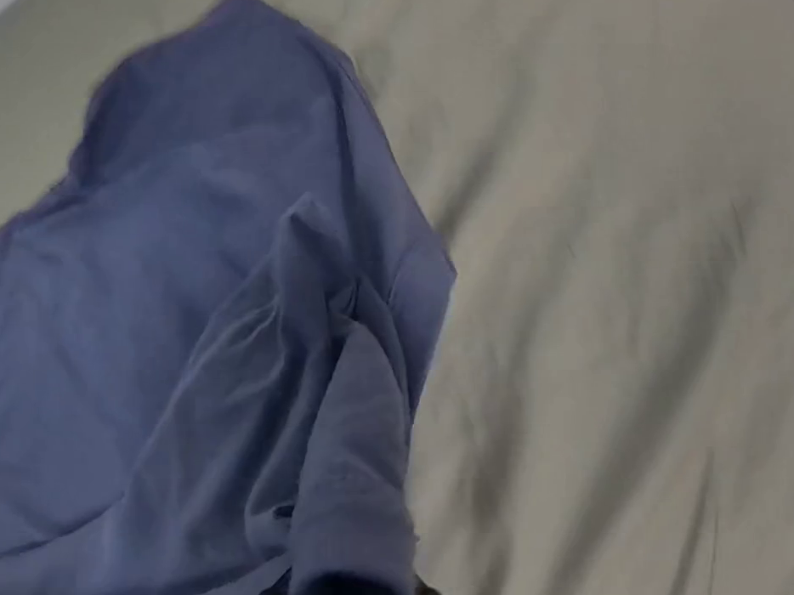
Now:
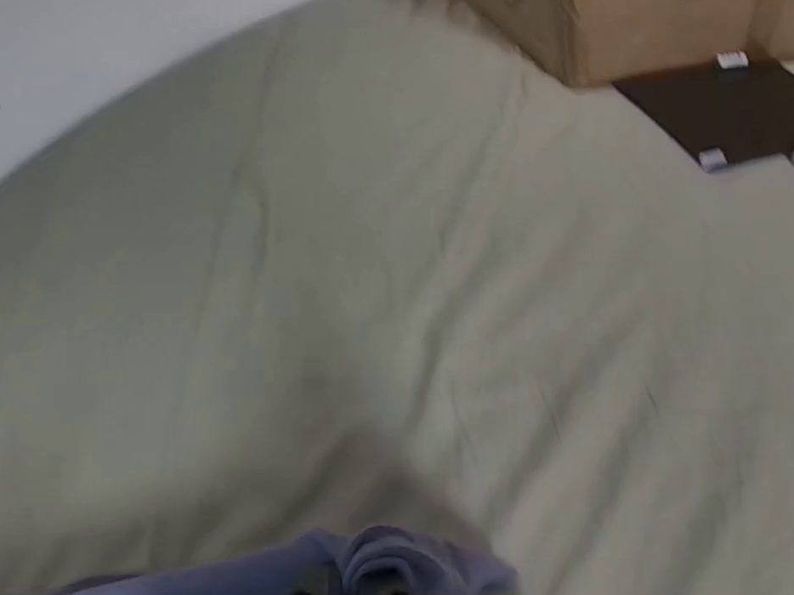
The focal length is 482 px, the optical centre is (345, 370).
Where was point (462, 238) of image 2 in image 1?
[366, 6]
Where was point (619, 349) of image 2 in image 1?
[559, 81]
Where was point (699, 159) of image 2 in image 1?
out of view
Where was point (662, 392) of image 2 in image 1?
[619, 119]
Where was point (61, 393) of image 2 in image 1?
out of view
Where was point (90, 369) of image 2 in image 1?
out of view
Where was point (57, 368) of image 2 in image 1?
out of view
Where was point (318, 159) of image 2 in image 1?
out of view
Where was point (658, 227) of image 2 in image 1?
out of view
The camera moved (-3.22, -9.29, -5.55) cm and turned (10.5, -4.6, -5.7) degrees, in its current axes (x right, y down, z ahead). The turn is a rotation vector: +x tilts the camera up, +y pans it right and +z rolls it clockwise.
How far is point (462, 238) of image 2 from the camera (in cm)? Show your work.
Match in image 1: (366, 6)
Lens distortion: too large to triangulate
Depth by eye ≈ 37.5 cm
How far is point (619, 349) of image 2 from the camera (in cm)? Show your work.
Match in image 1: (559, 81)
Lens distortion: too large to triangulate
Depth by eye ≈ 29.3 cm
